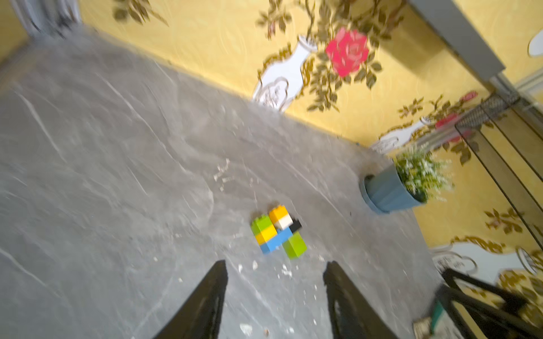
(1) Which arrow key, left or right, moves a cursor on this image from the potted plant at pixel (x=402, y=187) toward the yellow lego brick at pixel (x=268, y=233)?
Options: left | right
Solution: left
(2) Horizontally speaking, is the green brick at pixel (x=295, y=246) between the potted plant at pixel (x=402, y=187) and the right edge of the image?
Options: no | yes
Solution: no
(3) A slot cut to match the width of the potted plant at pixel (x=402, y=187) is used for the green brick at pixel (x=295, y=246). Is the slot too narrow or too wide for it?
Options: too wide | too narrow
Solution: too wide
